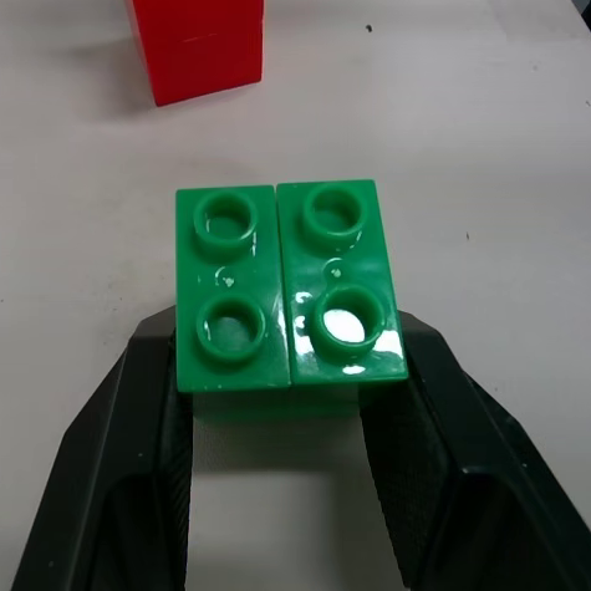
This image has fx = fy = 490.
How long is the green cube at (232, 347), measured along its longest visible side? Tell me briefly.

Best guess, 3.2 centimeters.

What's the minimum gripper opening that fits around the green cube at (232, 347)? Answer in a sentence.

It measures about 1.6 centimeters.

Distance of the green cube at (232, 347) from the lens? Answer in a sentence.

That's 7.2 centimeters.

